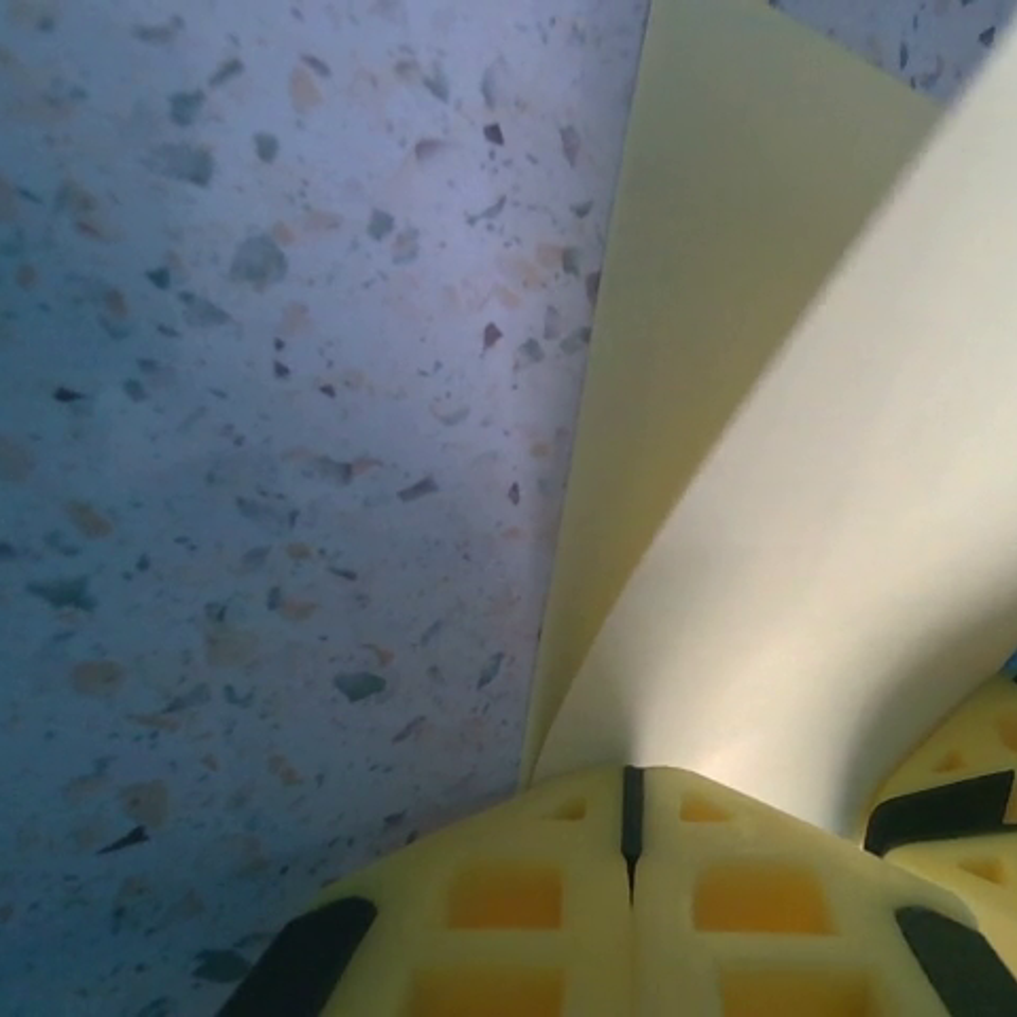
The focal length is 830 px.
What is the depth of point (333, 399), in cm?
6.2
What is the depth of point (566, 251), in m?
0.071
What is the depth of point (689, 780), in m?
0.085
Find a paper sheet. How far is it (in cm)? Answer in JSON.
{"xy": [831, 503], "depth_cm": 9.8}
